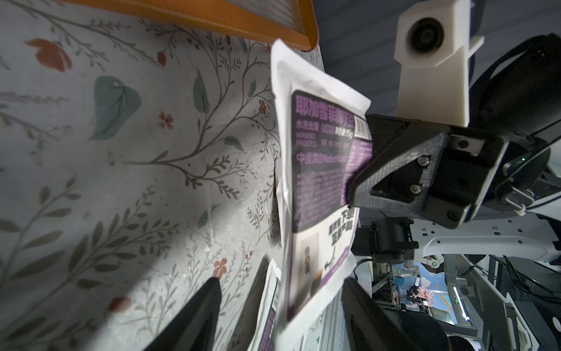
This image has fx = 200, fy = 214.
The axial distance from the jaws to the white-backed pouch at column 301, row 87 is 2.4 cm.
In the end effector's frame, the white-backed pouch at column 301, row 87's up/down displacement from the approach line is 8.2 cm up.
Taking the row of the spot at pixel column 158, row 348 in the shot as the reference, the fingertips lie above it.
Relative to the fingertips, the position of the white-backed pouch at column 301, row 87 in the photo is higher.
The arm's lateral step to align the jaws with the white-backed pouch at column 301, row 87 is 0.9 cm right.
